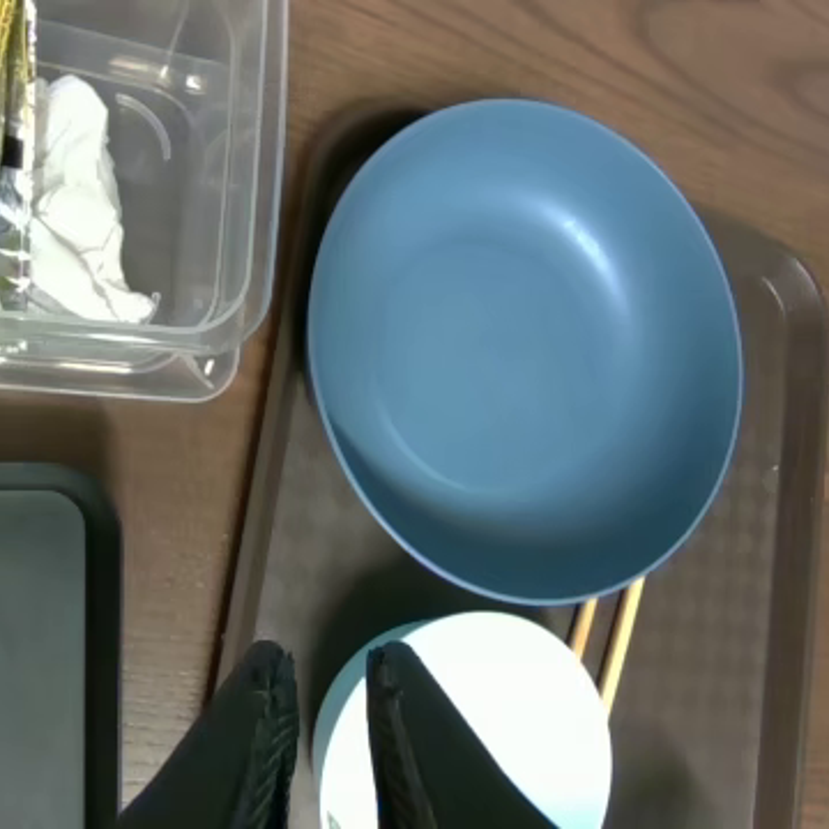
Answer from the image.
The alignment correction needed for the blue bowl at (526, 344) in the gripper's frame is 0.09 m right and 0.05 m down.
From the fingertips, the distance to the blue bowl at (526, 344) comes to 0.28 m.
